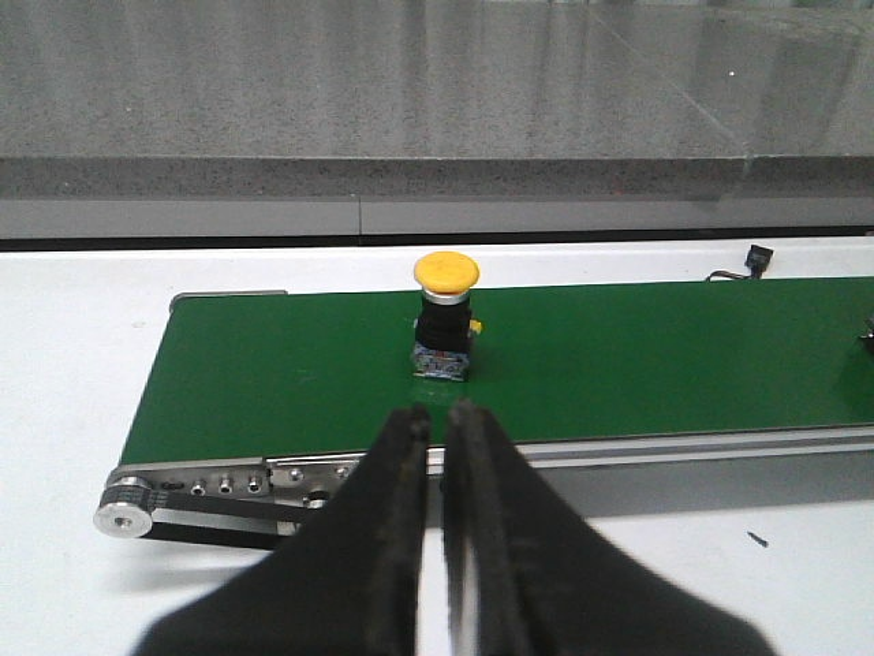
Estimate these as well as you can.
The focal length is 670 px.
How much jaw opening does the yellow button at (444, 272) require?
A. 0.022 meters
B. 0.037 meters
B. 0.037 meters
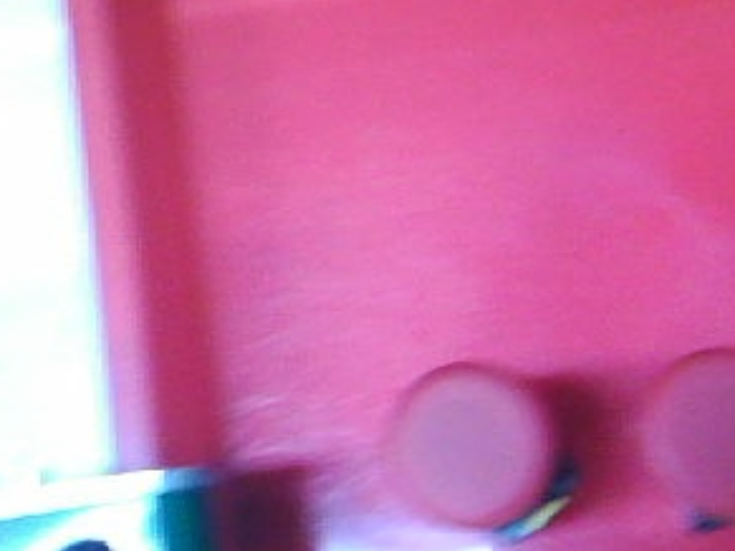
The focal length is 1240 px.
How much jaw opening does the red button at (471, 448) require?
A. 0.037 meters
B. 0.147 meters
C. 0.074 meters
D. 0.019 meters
A. 0.037 meters
